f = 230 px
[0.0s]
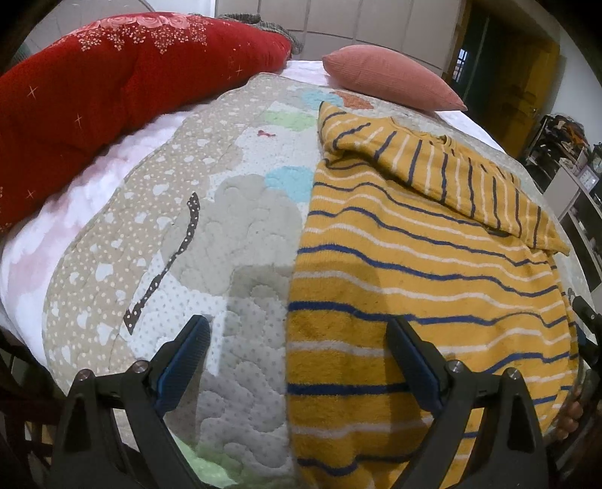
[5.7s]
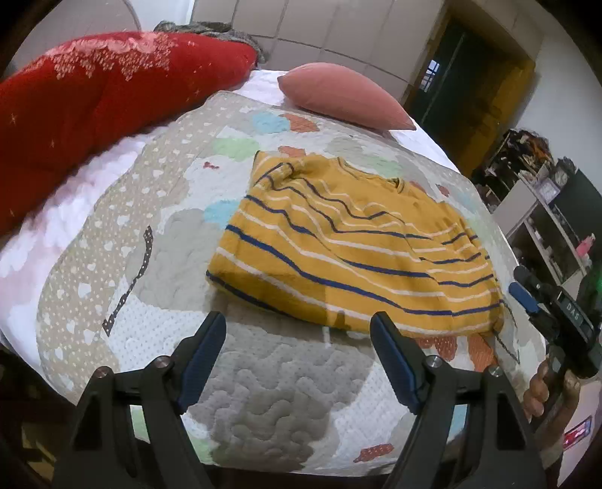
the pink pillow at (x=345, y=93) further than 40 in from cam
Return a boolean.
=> False
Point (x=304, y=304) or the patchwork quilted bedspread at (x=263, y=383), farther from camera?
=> Point (x=304, y=304).
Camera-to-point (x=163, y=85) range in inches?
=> Approx. 11.5 in.
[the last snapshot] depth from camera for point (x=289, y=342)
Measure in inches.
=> Approx. 7.0 in.
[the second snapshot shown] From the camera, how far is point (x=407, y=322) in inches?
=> Approx. 7.9 in.
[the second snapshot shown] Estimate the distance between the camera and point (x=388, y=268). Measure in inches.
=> Approx. 9.0 in.
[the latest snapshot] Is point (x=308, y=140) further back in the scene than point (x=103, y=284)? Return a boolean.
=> True
